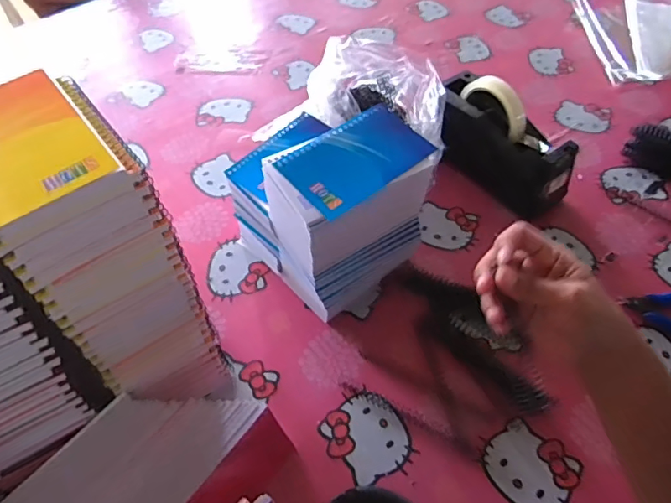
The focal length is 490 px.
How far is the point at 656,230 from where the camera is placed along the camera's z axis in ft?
1.966

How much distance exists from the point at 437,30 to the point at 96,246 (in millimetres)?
789

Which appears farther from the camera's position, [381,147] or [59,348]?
[381,147]

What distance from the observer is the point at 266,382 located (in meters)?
0.507

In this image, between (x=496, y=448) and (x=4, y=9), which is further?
(x=4, y=9)

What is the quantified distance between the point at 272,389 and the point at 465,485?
0.669 feet

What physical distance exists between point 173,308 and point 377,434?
0.224 meters

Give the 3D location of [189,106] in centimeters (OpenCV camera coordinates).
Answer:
(-22.8, -22.9, 79.0)

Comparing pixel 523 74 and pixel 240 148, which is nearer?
pixel 240 148

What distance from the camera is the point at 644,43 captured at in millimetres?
862

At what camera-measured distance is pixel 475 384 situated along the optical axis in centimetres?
48.6

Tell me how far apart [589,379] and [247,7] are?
35.73 inches

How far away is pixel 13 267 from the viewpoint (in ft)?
0.958

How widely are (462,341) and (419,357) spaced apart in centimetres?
4.9

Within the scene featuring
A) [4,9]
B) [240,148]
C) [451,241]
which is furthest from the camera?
[4,9]

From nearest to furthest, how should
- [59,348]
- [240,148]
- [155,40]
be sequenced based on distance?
[59,348] → [240,148] → [155,40]

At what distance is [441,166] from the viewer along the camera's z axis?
2.181 ft

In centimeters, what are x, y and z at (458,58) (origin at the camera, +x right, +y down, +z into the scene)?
(21.4, -33.6, 85.0)

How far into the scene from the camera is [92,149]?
299mm

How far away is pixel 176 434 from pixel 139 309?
0.364 feet

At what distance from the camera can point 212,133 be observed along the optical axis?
0.749 metres

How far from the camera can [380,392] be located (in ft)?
1.610

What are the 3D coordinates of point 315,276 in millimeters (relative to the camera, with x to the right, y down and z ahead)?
(-18, 24, 474)
